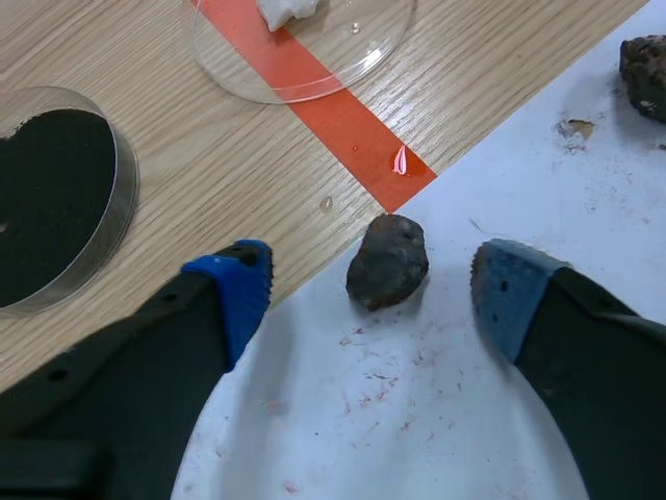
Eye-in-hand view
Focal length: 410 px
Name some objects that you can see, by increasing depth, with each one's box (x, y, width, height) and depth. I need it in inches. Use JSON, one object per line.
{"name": "dark brown rock", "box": [347, 215, 82, 95], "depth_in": 4.2}
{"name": "white paper sheet", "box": [174, 0, 492, 500], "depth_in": 4.6}
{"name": "orange tape strip", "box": [200, 0, 236, 213], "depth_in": 5.6}
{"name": "black powder dish", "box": [0, 89, 138, 227], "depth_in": 6.0}
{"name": "clear petri dish", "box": [182, 0, 232, 103], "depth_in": 6.1}
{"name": "clear petri dish", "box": [0, 88, 139, 229], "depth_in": 6.8}

